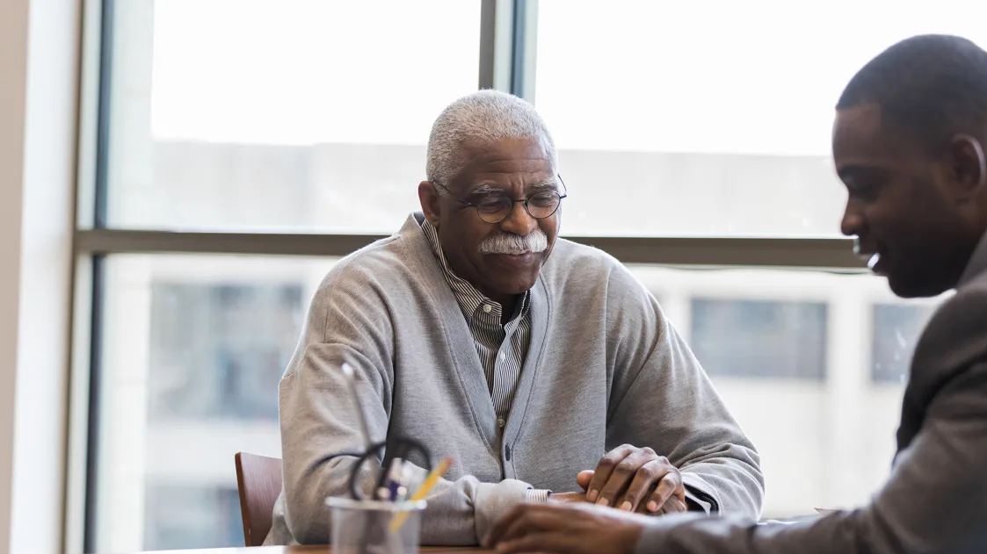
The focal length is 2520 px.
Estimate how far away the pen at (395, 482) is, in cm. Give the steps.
Opposite edges: (398, 457), (391, 501)
True size across the line of sight ≈ 4.1 cm
Size in pixels = √((398 - 391)² + (501 - 457)²) = 45 px
Depth = focal length · true size / size in pixels = 2520 · 4.1 / 45 = 229.6 cm
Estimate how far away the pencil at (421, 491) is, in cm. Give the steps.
Opposite edges: (450, 457), (389, 530)
True size across the line of sight ≈ 8.4 cm
Size in pixels = √((450 - 389)² + (530 - 457)²) = 95 px
Depth = focal length · true size / size in pixels = 2520 · 8.4 / 95 = 222.8 cm
